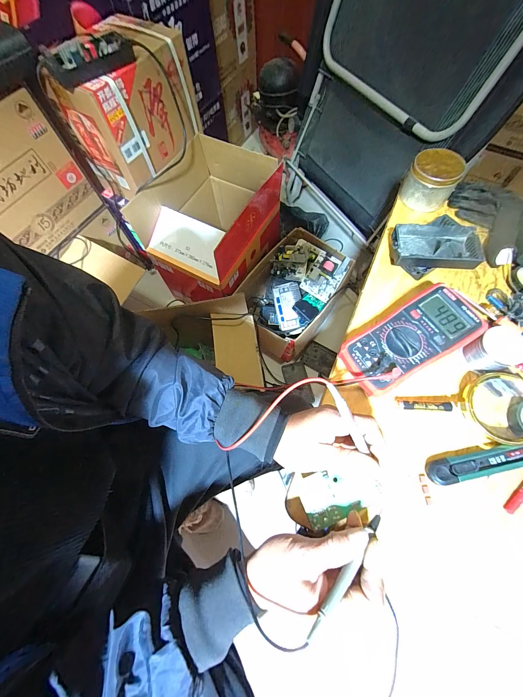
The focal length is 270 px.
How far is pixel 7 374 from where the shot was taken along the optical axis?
0.180 metres

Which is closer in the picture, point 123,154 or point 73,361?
point 73,361

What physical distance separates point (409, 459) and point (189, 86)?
1.038m

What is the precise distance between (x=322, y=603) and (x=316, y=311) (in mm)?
701

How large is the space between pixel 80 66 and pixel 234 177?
1.434 ft

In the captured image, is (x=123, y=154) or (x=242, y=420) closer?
(x=242, y=420)

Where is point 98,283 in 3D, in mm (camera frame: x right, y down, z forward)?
(-181, -72, 296)

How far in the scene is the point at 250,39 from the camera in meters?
1.094

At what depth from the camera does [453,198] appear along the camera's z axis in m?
0.492

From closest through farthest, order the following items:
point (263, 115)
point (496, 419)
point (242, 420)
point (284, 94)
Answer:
point (242, 420) → point (496, 419) → point (284, 94) → point (263, 115)

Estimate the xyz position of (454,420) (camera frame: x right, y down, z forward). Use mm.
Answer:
(256, 95, 354)

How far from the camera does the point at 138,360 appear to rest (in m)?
0.327

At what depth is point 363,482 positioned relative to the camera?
0.314 metres

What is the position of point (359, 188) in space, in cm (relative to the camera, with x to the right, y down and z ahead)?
(31.1, -51.0, 85.1)

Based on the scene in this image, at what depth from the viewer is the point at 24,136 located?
0.610 meters

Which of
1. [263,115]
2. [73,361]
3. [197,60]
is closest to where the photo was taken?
[73,361]

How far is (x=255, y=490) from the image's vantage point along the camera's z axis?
2.615 feet

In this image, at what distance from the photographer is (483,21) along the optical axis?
1.988 ft

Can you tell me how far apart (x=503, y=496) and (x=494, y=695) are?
3.027 ft

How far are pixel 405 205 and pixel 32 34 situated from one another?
873 mm

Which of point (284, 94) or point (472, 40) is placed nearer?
point (472, 40)

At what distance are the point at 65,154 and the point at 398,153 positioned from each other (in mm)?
871

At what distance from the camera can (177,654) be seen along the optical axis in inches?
9.36
